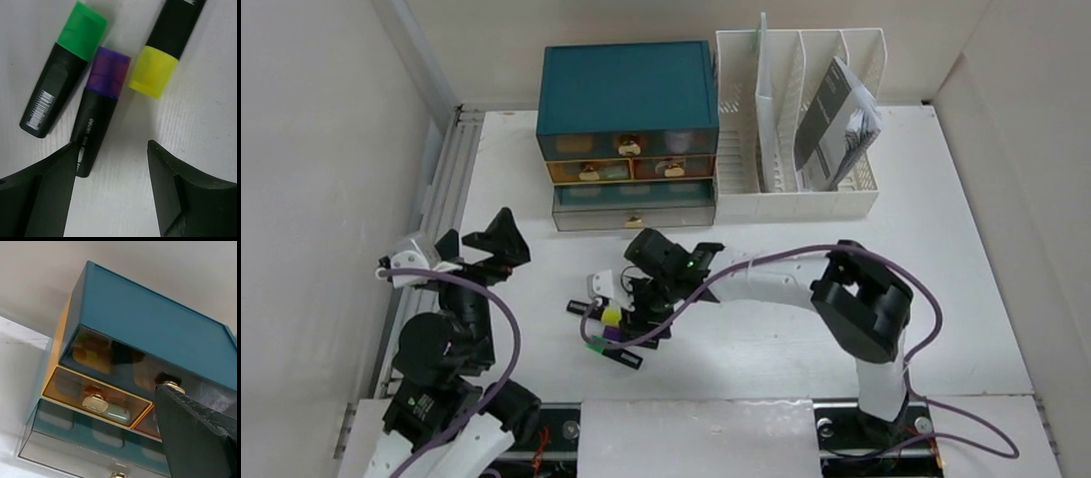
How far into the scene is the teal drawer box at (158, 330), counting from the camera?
50 cm
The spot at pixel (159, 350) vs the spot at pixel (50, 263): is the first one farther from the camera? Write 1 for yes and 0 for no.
0
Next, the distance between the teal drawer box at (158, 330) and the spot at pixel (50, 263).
32 cm
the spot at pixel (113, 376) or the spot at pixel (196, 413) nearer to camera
The spot at pixel (196, 413)
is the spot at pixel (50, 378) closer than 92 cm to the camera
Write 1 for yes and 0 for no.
1
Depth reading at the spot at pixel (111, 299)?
50 cm
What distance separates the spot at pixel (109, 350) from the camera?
43 cm
